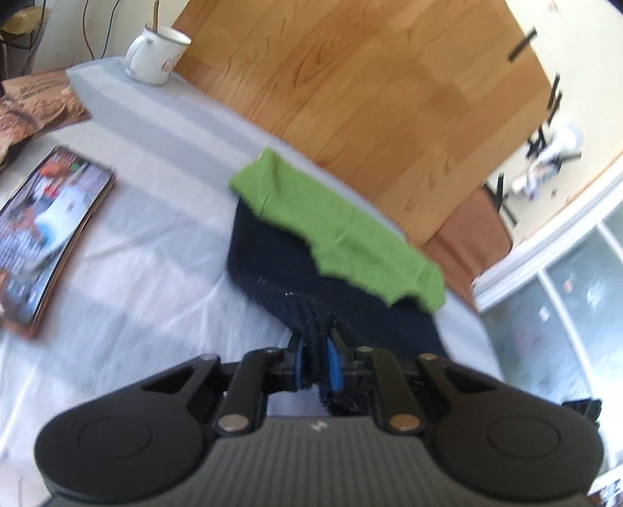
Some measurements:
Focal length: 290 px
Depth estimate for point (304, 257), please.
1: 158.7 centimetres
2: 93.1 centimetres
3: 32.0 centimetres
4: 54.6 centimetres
3

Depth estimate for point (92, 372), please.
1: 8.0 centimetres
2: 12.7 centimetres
2

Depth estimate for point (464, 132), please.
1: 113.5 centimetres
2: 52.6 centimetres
2

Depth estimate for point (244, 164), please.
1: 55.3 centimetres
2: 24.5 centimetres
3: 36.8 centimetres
3

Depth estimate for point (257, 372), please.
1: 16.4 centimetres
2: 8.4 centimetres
2

